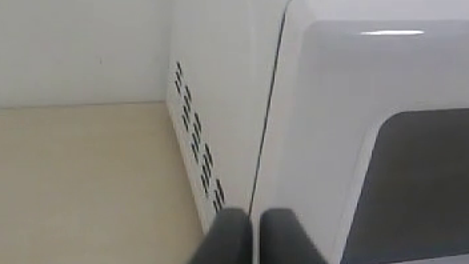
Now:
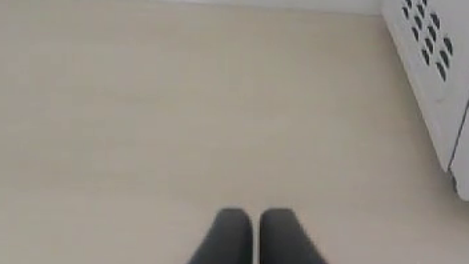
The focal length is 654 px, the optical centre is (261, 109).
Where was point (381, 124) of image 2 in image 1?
[168, 252]
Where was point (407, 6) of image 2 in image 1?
[185, 115]
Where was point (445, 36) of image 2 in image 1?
[217, 178]
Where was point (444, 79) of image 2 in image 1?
hidden
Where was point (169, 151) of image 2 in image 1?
out of view
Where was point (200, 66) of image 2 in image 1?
out of view
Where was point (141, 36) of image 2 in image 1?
out of view
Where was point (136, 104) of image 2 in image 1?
out of view
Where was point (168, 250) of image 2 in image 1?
out of view
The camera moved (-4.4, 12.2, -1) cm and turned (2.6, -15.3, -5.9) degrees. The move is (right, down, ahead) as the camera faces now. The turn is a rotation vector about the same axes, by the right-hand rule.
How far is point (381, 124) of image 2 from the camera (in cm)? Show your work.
Match in image 1: (168, 252)
Lens distortion: small
Corrected for the turn = (168, 252) rotated by (-2.6, 15.3, 5.9) degrees = (327, 281)
Shift in y = 281 - 124 = 157 px
Pixels from centre = 281 - 109 = 172 px
Depth = (focal length * move down - pixels from centre * move ahead) / shift = (654 * 12.2 - 172 * (-1)) / 157 = (7978.8 - (-172)) / 157 = 8150.8 / 157 = 51.9 cm
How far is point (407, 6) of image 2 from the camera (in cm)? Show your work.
Match in image 1: (185, 115)
Lens distortion: small
Corrected for the turn = (185, 115) rotated by (-2.6, 15.3, 5.9) degrees = (359, 146)
Shift in y = 146 - 6 = 140 px
Pixels from centre = 146 - 109 = 37 px
Depth = (focal length * move down - pixels from centre * move ahead) / shift = (654 * 12.2 - 37 * (-1)) / 140 = (7978.8 - (-37)) / 140 = 8015.8 / 140 = 57.3 cm
